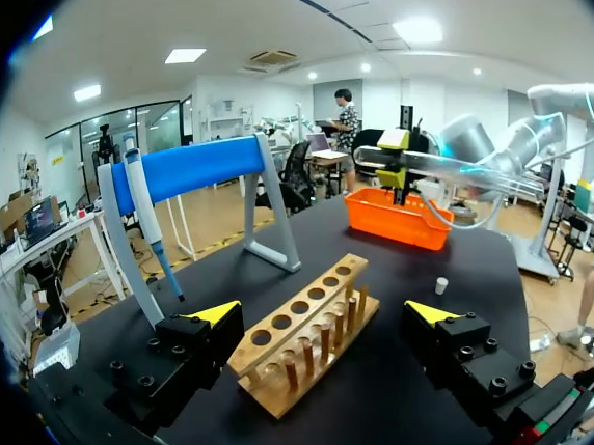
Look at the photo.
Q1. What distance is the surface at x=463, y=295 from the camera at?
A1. 12.4in.

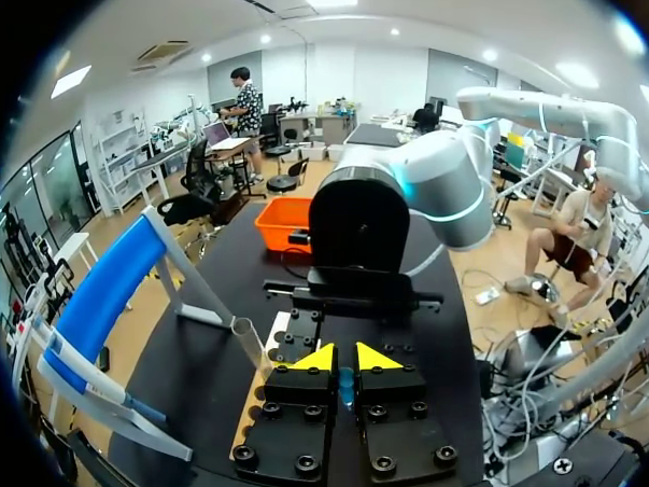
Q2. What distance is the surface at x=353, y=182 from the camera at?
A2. 5.3in.

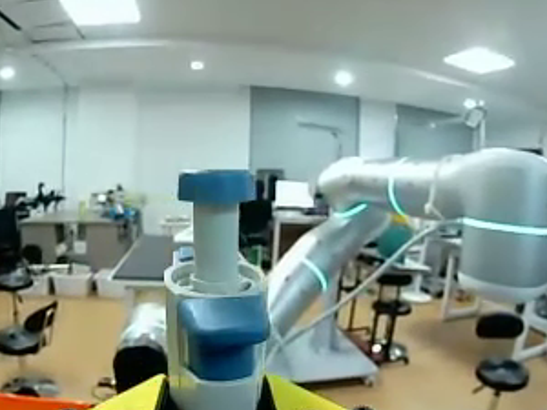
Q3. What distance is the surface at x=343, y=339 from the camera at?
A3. 106.6in.

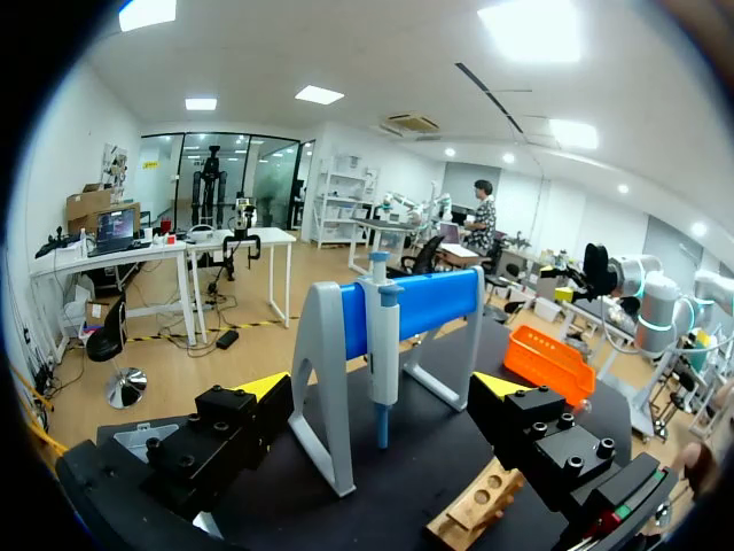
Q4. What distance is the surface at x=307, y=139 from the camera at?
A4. 180.1in.

